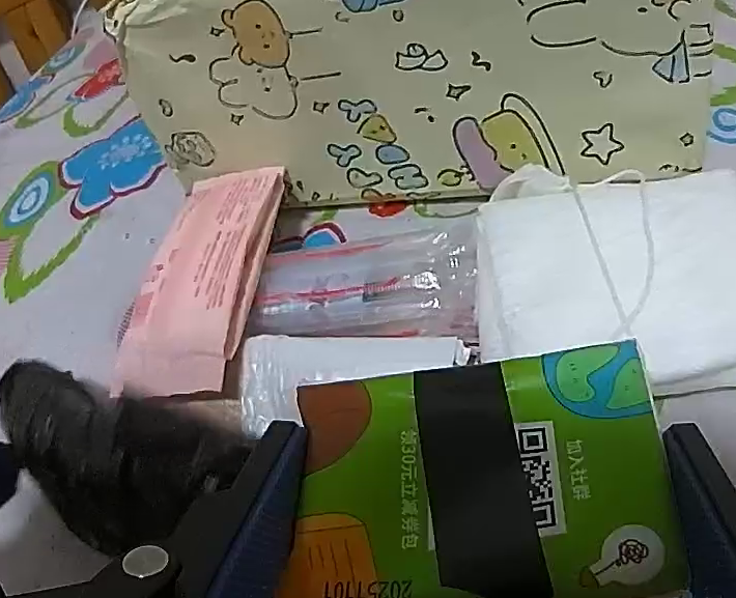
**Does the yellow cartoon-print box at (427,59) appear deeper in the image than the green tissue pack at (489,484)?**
yes

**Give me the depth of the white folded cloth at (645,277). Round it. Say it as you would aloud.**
six inches

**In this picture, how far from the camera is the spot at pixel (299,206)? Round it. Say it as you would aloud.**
nine inches

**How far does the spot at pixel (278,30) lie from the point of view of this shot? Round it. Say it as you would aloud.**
seven inches

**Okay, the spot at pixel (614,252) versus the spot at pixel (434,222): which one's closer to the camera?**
the spot at pixel (614,252)

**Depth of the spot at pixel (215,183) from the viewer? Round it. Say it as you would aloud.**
nine inches

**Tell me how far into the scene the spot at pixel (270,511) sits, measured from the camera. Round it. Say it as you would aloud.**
four inches

